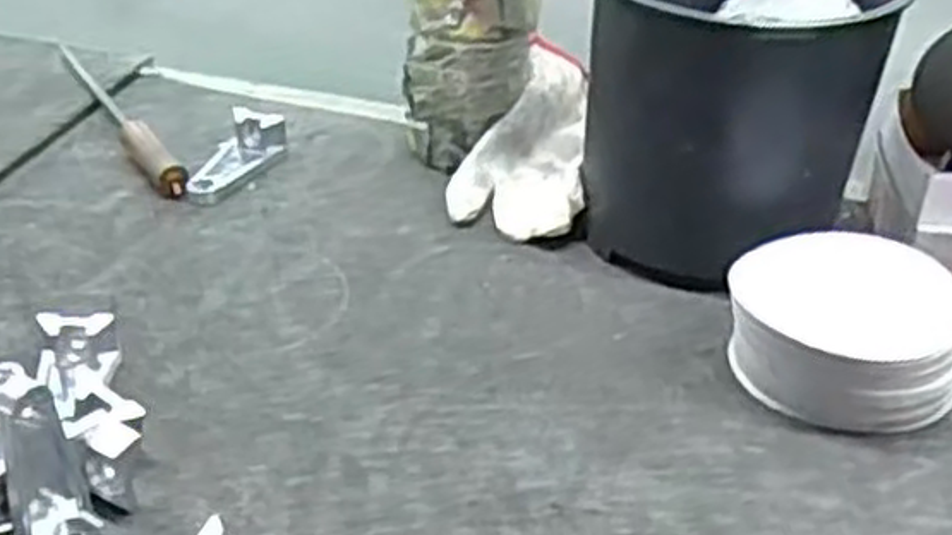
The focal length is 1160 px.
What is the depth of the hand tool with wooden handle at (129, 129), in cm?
92.1
